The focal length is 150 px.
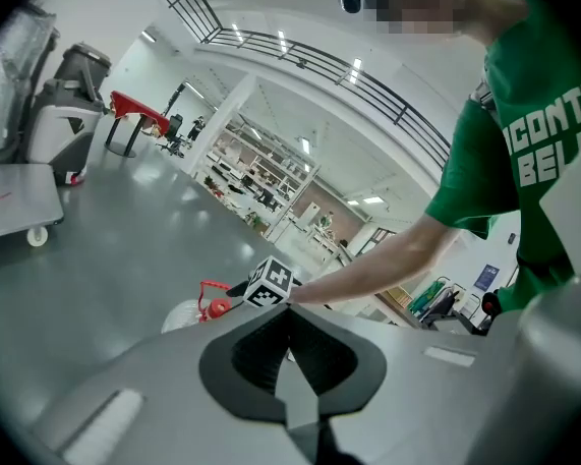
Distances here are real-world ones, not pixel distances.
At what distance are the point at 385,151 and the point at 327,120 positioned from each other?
1.379 meters

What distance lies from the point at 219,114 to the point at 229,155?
2.667 feet

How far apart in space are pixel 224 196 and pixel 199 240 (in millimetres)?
1966

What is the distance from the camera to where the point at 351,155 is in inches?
134.68

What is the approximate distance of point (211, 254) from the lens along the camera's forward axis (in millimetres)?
1356

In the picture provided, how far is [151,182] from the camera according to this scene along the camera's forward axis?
1.524 m

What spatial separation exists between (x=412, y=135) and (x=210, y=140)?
376.4 cm

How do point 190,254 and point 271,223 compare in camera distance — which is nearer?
point 190,254

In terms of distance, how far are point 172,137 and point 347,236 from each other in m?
7.927

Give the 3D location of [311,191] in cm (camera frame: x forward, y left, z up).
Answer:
(688.1, -97.8, 186.3)

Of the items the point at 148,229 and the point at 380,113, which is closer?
the point at 148,229

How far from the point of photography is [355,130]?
2.131 m

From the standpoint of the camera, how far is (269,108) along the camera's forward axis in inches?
146.53

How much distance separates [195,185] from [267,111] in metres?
3.312

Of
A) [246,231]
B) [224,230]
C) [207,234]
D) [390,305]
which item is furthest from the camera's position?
[246,231]

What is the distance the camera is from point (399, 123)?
82.63 inches

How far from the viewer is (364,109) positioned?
6.312ft

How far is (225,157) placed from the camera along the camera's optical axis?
249.9 cm

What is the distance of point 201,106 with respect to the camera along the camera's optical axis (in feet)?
15.450

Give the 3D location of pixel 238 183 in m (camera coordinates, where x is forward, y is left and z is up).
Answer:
(2.697, 0.958, 0.905)

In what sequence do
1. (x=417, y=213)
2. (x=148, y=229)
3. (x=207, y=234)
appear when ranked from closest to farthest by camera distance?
(x=148, y=229) → (x=207, y=234) → (x=417, y=213)

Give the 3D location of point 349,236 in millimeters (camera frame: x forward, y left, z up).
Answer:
(7163, -2835, -199)

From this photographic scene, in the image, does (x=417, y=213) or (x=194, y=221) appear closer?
(x=194, y=221)
